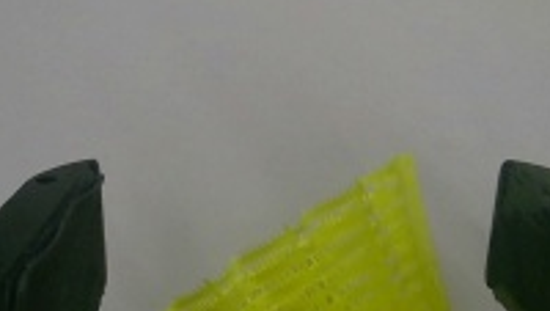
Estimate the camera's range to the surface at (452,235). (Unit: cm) 14.9
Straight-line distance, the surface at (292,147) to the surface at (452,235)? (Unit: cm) 4.6
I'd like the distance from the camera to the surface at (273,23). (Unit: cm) 18.4
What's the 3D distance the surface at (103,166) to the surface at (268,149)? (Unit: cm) 4.4
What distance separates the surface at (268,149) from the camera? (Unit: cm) 16.1
